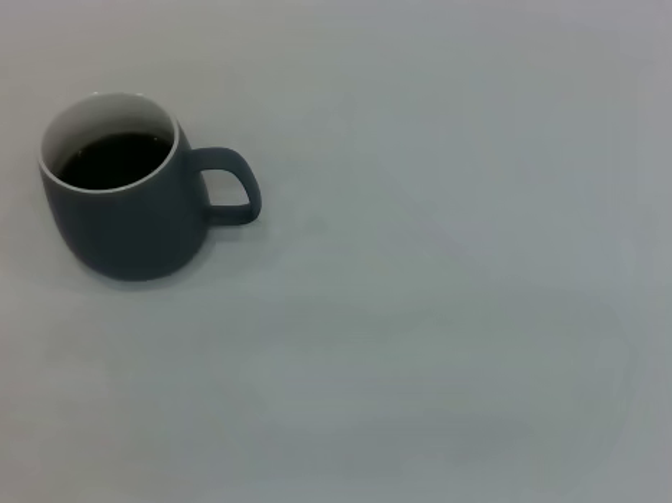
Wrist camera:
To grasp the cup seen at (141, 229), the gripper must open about 0.09 m.
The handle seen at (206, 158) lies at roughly 0.55 m from the camera.
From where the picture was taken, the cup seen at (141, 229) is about 0.52 m away.
